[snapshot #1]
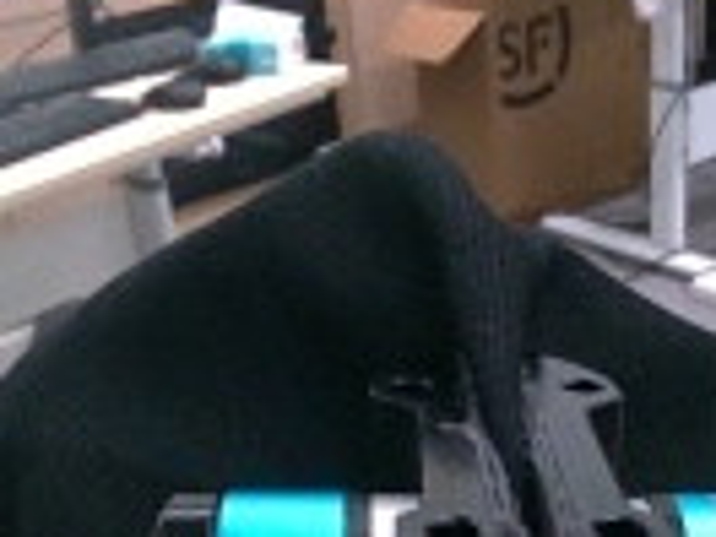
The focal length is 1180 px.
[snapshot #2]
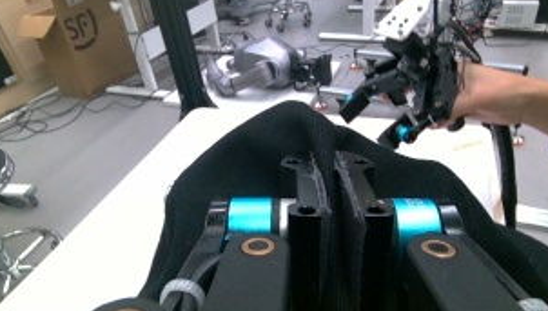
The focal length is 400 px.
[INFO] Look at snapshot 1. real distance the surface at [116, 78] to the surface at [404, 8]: 1.4 m
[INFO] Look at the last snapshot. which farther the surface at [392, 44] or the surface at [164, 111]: the surface at [164, 111]
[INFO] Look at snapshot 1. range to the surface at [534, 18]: 2.7 m
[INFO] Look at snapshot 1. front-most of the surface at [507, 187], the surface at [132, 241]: the surface at [132, 241]
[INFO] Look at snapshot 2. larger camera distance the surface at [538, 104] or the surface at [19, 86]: the surface at [19, 86]
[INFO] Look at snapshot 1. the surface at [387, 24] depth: 3.1 m
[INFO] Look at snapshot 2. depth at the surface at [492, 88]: 0.4 m
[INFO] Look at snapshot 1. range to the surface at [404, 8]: 3.1 m
